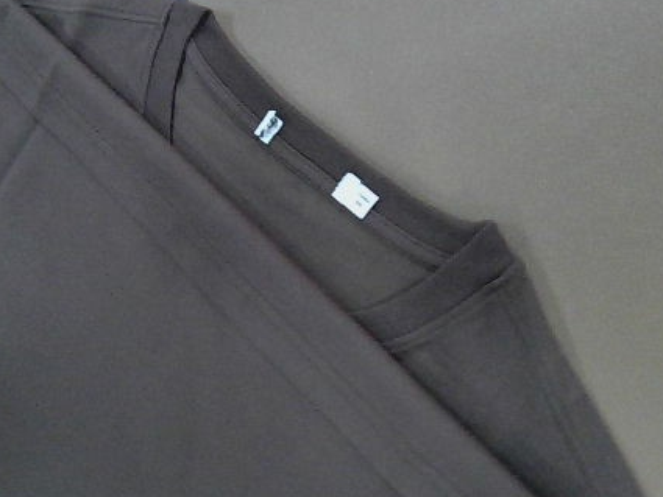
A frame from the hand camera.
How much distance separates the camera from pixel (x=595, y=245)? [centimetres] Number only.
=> 29.1
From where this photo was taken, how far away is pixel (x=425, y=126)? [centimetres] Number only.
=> 31.3
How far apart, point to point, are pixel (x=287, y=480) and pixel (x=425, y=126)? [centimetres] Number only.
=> 17.6
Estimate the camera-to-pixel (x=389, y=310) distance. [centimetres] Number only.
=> 31.9
